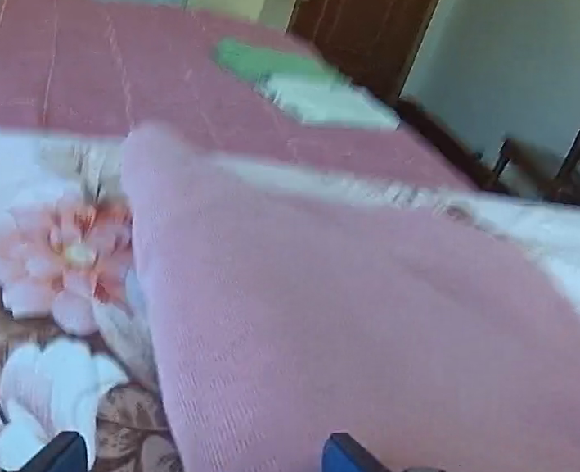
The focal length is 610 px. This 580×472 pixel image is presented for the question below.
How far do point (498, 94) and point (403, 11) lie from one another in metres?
0.71

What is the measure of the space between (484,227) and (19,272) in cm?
33.7

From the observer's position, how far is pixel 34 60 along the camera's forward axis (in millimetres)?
1129

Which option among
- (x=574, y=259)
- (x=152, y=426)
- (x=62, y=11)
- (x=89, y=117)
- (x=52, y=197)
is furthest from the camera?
(x=62, y=11)

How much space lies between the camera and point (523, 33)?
9.374ft

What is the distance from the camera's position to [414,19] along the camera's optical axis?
3284 millimetres

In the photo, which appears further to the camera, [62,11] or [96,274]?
[62,11]

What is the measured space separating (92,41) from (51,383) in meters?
1.29

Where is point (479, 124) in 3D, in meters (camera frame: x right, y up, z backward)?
(1.021, 0.603, -3.134)

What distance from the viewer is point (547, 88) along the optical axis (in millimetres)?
2739

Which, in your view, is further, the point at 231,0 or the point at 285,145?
the point at 231,0

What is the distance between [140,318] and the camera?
9.69 inches

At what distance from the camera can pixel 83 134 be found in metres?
0.91

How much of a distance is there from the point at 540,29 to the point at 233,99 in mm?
2181

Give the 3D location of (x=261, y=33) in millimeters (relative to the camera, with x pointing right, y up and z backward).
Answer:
(-77, 636, -1844)

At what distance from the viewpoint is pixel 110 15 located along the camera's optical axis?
156.1 cm

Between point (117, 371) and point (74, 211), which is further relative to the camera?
point (74, 211)

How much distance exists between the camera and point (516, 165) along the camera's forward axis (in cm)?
240.5

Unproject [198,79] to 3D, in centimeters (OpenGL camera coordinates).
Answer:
(-19.3, 34.4, -129.5)

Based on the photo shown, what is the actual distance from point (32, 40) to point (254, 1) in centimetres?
140.2

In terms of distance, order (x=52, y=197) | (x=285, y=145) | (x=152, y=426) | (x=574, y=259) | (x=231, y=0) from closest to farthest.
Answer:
(x=152, y=426) → (x=52, y=197) → (x=574, y=259) → (x=285, y=145) → (x=231, y=0)

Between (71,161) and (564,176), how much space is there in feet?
8.06

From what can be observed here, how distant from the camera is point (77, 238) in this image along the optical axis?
276 millimetres
